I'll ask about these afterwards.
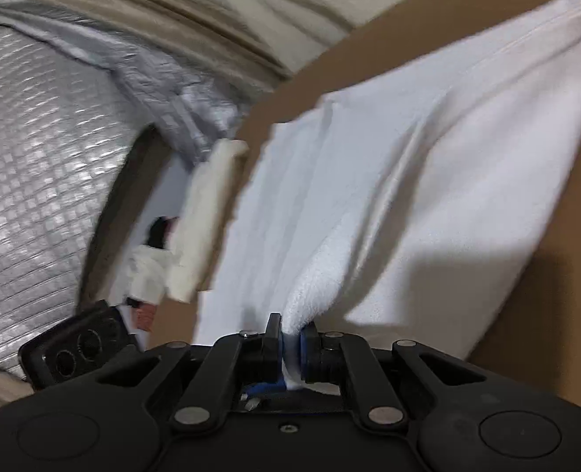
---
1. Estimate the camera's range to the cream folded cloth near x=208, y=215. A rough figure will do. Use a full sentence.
Measured from the camera, the cream folded cloth near x=208, y=215 is 27 inches away.
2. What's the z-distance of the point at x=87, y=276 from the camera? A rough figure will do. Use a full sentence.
From where the picture was taken, the point at x=87, y=276 is about 45 inches away.
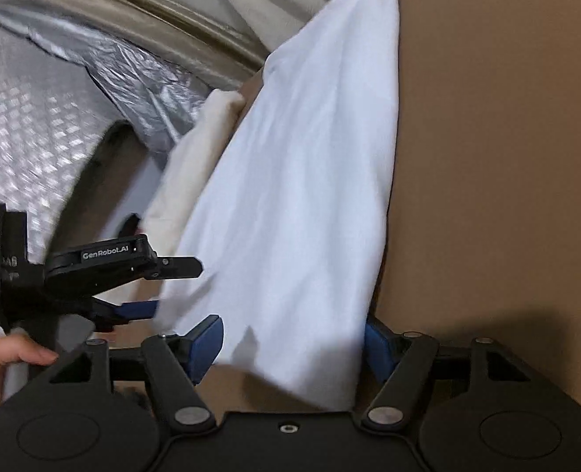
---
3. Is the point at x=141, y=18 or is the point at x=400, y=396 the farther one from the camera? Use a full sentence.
Between the point at x=141, y=18 and the point at x=400, y=396, the one lying at greater depth is the point at x=141, y=18.
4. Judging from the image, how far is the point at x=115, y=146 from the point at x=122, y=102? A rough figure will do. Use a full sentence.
The distance separating the point at x=115, y=146 and the point at x=122, y=102 is roughly 7 inches.
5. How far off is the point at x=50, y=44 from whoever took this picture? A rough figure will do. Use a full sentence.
Along the camera's viewing axis, the point at x=50, y=44 is 37 inches out.
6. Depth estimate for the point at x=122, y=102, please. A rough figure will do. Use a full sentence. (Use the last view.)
Along the camera's viewing axis, the point at x=122, y=102 is 43 inches out.
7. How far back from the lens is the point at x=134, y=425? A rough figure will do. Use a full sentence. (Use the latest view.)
The point at x=134, y=425 appears at a camera distance of 2 inches.
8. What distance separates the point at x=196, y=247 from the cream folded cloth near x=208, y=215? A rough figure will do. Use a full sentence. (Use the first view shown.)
The real-world distance between the point at x=196, y=247 and the cream folded cloth near x=208, y=215 is approximately 3 inches.
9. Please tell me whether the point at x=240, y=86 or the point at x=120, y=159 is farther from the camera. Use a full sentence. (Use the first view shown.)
Between the point at x=120, y=159 and the point at x=240, y=86, the one that lies farther from the camera is the point at x=240, y=86.
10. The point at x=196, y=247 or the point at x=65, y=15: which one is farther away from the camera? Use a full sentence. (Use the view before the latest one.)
From the camera's viewpoint, the farther of the point at x=196, y=247 and the point at x=65, y=15 is the point at x=65, y=15.
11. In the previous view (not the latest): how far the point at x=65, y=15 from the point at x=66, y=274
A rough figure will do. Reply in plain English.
Straight-line distance, the point at x=65, y=15 to the point at x=66, y=274: 46 inches.
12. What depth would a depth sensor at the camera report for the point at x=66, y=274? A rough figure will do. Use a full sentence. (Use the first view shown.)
The distance from the camera to the point at x=66, y=274 is 42 inches.
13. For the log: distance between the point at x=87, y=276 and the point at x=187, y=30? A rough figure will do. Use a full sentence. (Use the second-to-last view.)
Going straight from the point at x=87, y=276 to the point at x=187, y=30 covers 43 inches.
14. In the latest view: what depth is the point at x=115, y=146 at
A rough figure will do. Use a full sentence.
The distance from the camera to the point at x=115, y=146 is 42 inches.
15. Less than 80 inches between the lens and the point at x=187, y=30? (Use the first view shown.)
Yes.
